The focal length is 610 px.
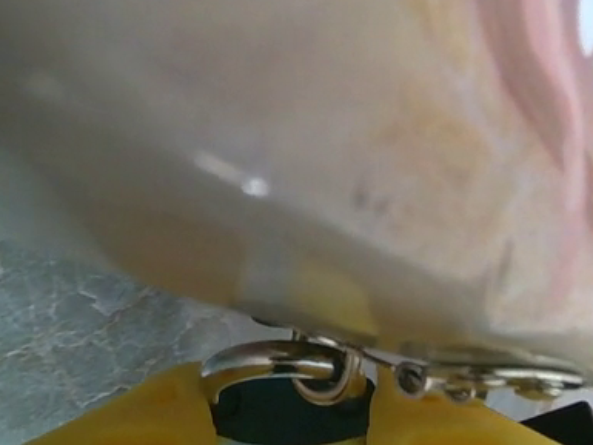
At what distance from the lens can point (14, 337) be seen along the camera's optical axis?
14.0 cm

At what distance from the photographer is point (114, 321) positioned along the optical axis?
0.161 meters

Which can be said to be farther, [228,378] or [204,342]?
[204,342]

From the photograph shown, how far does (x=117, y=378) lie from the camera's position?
167 mm

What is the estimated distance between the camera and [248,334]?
207mm

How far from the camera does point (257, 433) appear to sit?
8.6 cm

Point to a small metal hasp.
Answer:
[478,385]

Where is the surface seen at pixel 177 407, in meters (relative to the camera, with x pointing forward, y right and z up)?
(0.079, -0.015, -0.023)

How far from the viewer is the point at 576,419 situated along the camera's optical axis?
17.3 cm

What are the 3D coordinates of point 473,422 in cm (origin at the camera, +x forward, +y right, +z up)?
(7.5, 2.1, -2.4)

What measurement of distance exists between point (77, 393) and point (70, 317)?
22 mm

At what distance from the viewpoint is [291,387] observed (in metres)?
0.088

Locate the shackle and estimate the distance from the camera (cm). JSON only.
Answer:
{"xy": [290, 364], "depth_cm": 8.5}

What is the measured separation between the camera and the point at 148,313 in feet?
0.558

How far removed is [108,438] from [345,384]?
32mm

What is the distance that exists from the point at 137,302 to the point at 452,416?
10.9cm

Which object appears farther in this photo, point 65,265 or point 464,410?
point 65,265

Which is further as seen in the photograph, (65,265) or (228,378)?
(65,265)

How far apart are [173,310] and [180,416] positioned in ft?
0.337
